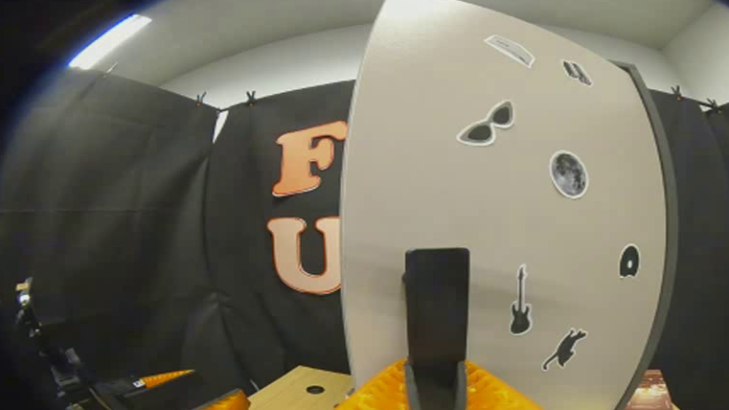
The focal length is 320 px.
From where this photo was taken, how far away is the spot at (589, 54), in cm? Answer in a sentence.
The depth of the spot at (589, 54) is 21.6 cm.
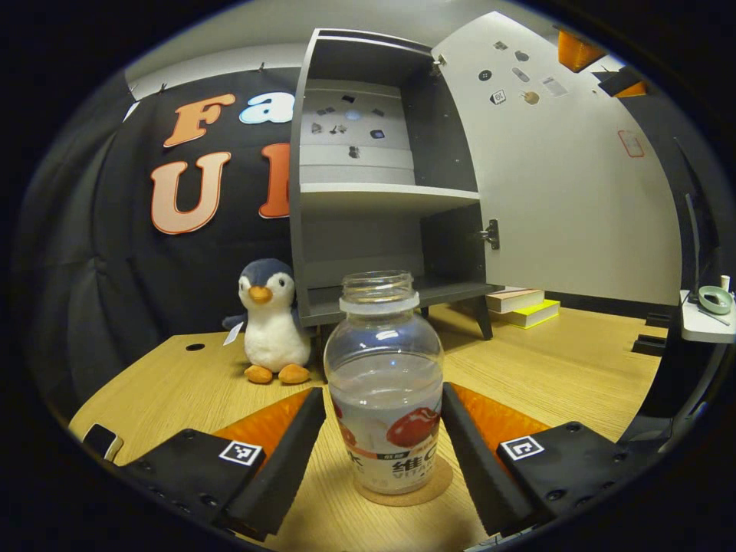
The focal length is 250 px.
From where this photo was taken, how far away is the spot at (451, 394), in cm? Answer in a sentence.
The depth of the spot at (451, 394) is 12.2 cm.
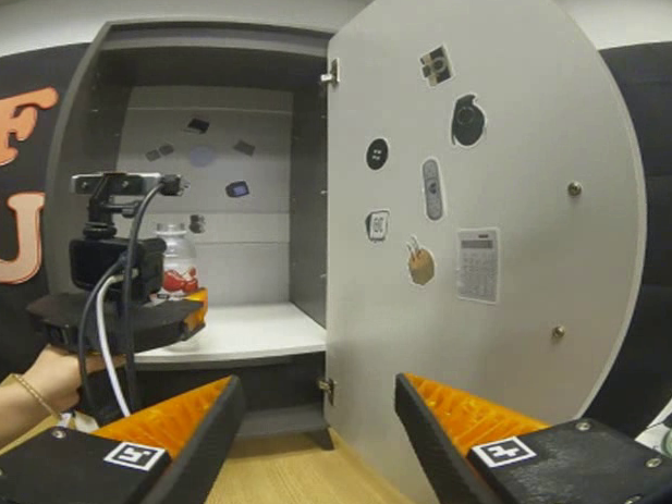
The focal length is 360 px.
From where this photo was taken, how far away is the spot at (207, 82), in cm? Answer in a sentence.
The depth of the spot at (207, 82) is 60.4 cm.
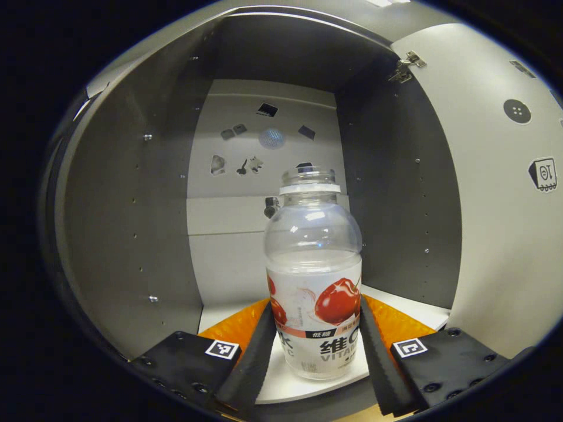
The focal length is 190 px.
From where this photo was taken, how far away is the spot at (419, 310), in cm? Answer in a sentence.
The depth of the spot at (419, 310) is 20.0 cm.
